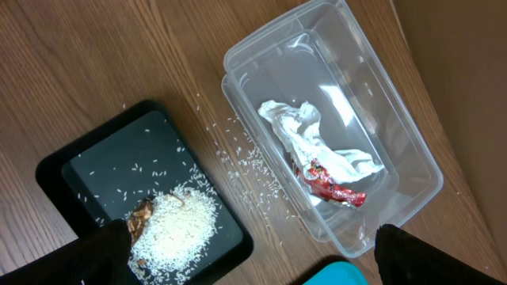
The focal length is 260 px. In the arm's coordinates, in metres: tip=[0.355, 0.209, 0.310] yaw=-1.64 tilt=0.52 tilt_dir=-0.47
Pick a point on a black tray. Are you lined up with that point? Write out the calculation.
Black tray: at (138, 138)
Going straight down, the gripper lands at: (210, 168)
Gap right in the image: about -0.107 m
Gap up in the image: about 0.044 m
Image right, in the arm's axes = (cos(yaw), sin(yaw)) = (cos(-1.64), sin(-1.64)) = (-0.069, -0.998)
Image up, in the arm's axes = (-sin(yaw), cos(yaw)) = (0.998, -0.069)
Move = gap right * image right + gap up * image up = -0.107 * (-0.069, -0.998) + 0.044 * (0.998, -0.069) = (0.051, 0.104) m
Target = tip + move = (0.355, 0.209) + (0.051, 0.104) = (0.406, 0.313) m
Length of the move = sqrt(0.051^2 + 0.104^2) = 0.116 m
Lined up (within 0.02 m)? 0.116 >= 0.02, so no
